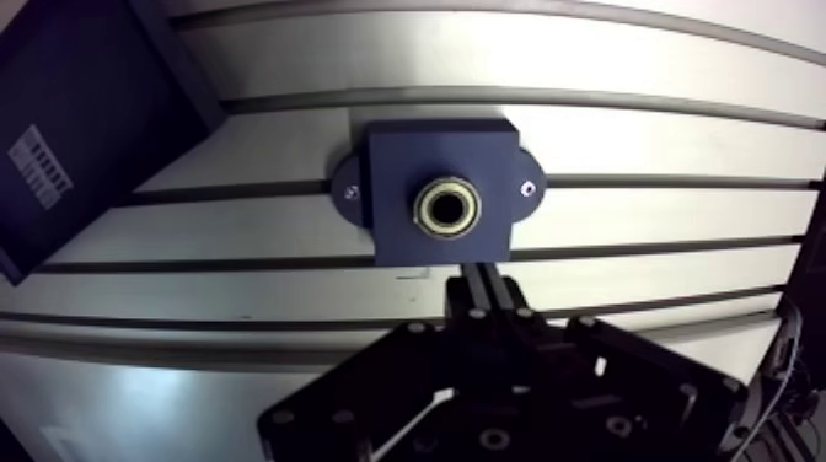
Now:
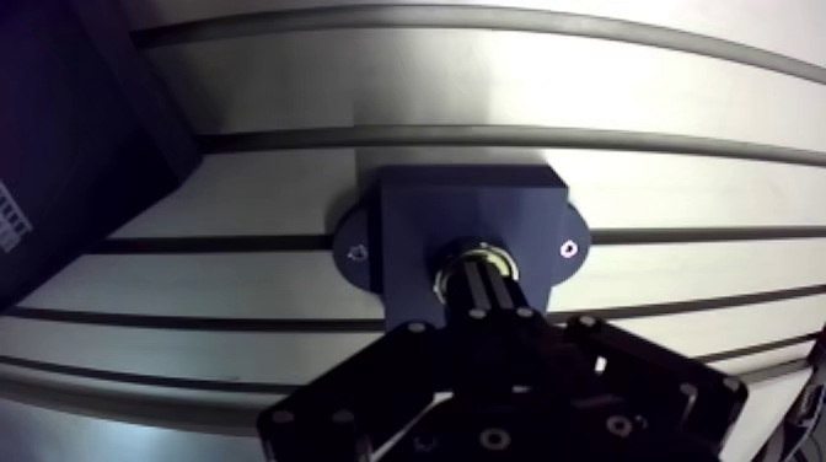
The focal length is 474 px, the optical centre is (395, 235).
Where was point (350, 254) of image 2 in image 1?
[346, 194]
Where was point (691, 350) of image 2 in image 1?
[654, 293]
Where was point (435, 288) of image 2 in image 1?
[415, 219]
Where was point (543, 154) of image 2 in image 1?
[502, 109]
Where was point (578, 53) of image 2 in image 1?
[525, 27]
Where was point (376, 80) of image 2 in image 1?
[364, 53]
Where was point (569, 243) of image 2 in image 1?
[528, 184]
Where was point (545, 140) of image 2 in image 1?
[502, 98]
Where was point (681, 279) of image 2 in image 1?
[636, 222]
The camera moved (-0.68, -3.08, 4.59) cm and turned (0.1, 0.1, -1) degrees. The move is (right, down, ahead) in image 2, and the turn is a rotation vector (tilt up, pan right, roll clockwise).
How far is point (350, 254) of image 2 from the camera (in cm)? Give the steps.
Match in image 1: (346, 194)
Lens distortion: small
With the camera's turn undone = (346, 194) rotated by (-0.1, -0.1, 1) degrees = (346, 194)
Shift in y = 194 - 254 = -60 px
Pixels from centre = 194 - 235 = -41 px
Depth = (focal length * move down - pixels from centre * move ahead) / shift = (474 * (-3.08) - (-41) * 4.59) / (-60) = (-1459.92 - (-188.19)) / (-60) = -1271.73 / (-60) = 21.2 cm
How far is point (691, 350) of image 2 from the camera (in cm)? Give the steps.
Match in image 1: (654, 293)
Lens distortion: too large to triangulate
Estimated depth ≈ 26.2 cm
